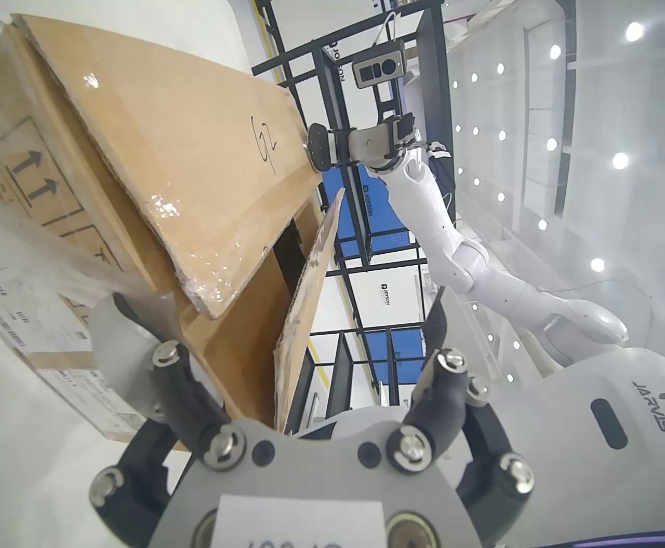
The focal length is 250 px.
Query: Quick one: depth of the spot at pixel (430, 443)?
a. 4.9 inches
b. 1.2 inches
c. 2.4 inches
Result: c.
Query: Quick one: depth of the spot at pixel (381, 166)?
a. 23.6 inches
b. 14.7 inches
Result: b.
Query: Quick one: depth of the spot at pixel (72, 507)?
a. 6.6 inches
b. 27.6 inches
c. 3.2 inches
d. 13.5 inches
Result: a.
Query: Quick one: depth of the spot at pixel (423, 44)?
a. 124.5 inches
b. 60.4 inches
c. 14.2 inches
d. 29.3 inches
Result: d.
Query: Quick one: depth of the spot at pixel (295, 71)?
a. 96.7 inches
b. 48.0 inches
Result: a.
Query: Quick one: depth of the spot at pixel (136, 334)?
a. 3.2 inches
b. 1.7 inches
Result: a.
